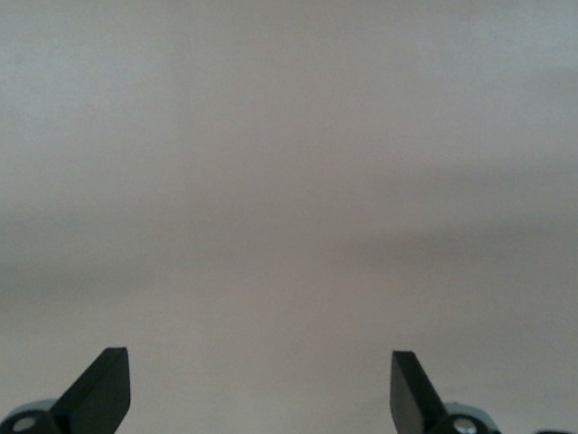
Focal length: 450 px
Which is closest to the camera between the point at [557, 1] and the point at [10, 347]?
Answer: The point at [557, 1].
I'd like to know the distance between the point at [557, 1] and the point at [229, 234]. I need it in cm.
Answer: 47.7 cm.
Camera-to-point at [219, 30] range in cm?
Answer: 50.1 cm.
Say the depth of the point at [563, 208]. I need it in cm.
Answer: 56.2 cm.
